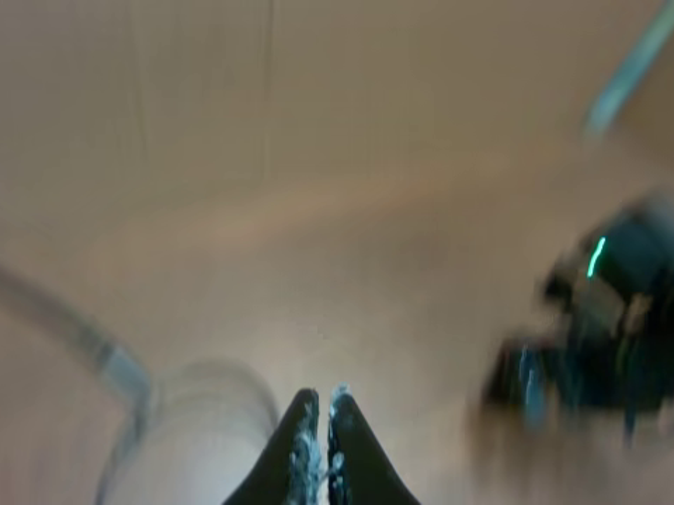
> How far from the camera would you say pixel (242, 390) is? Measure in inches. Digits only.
18.6
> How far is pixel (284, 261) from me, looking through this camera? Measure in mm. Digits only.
602
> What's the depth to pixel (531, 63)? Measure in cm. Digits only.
72.3
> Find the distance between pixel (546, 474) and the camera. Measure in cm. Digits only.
46.3
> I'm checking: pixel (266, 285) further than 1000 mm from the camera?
No
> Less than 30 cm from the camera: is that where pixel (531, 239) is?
No
